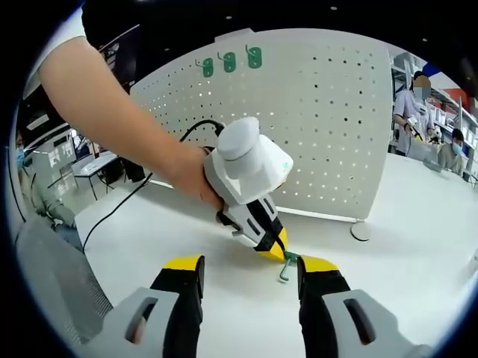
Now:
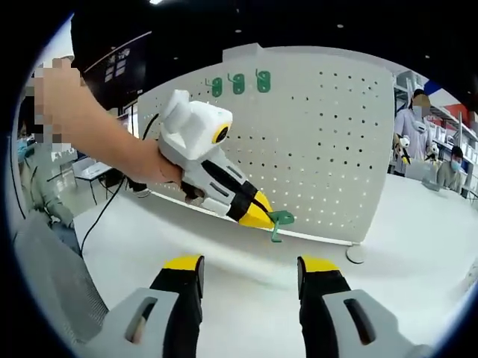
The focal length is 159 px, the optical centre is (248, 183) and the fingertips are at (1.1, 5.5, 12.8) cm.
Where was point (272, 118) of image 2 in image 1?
[266, 92]
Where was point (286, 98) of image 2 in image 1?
[279, 72]
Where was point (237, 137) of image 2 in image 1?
[230, 114]
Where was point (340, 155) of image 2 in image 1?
[339, 127]
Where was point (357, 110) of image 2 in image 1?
[353, 82]
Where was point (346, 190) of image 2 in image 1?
[347, 163]
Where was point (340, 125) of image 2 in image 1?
[336, 96]
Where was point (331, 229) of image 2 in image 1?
[334, 205]
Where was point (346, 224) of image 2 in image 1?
[349, 200]
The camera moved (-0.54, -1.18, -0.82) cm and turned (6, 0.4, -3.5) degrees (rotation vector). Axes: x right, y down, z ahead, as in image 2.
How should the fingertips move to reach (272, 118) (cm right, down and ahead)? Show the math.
Same point in image 1: (266, 92)
Lens distortion: too large to triangulate
Estimated depth ≈ 26.7 cm
Right of the camera ≈ 4.5 cm
Down from the camera ≈ -11.8 cm
Offset = (right, down, depth) - fingertips = (4.5, -11.8, 26.7) - (1.1, 5.5, 12.8) = (3.4, -17.3, 13.9) cm
Between the fingers? no
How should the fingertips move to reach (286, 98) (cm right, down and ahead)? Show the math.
Same point in image 1: (279, 72)
Lens distortion: too large to triangulate
Estimated depth ≈ 24.3 cm
Right of the camera ≈ 6.7 cm
Down from the camera ≈ -15.0 cm
Offset = (right, down, depth) - fingertips = (6.7, -15.0, 24.3) - (1.1, 5.5, 12.8) = (5.6, -20.5, 11.5) cm
Between the fingers? no
